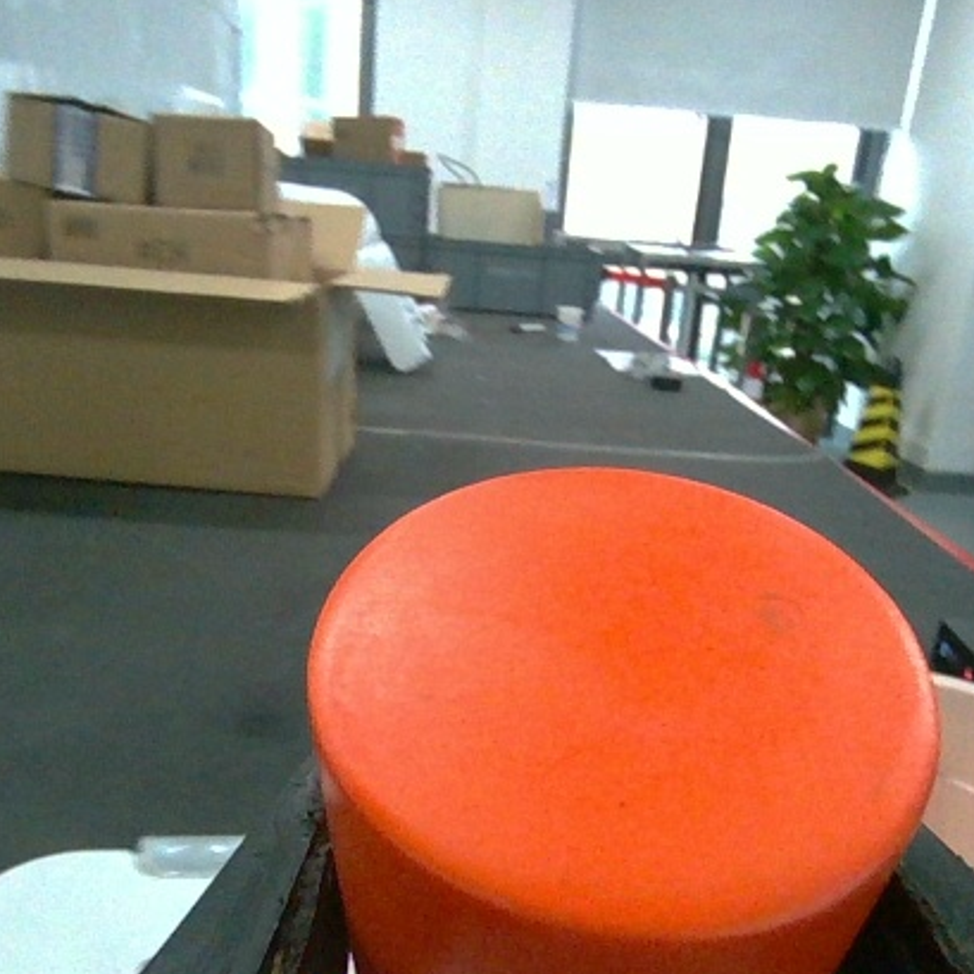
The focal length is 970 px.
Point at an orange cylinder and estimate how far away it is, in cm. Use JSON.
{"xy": [627, 717], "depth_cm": 6.4}
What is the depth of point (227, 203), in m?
1.084
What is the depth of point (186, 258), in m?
1.075
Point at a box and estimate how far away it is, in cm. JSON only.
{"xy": [215, 160], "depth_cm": 107.1}
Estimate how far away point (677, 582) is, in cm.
7.1
